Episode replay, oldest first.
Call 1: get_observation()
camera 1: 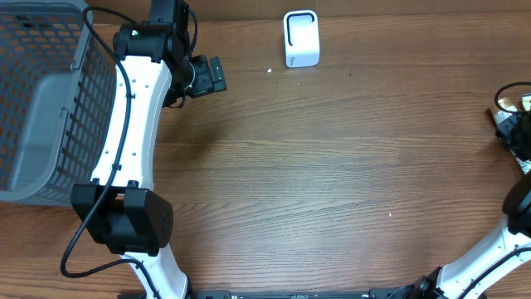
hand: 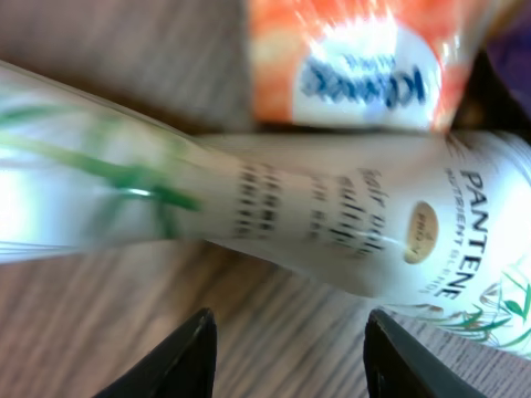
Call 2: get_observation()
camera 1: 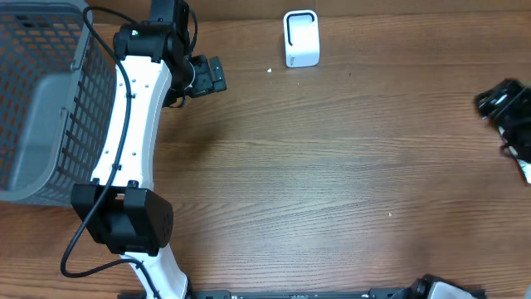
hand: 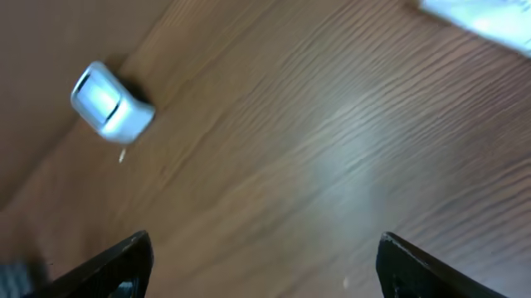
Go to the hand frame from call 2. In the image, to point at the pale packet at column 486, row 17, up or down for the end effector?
up
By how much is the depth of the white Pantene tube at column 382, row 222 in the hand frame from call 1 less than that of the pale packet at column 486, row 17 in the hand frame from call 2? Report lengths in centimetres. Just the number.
21.4
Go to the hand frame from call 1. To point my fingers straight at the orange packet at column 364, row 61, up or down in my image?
up
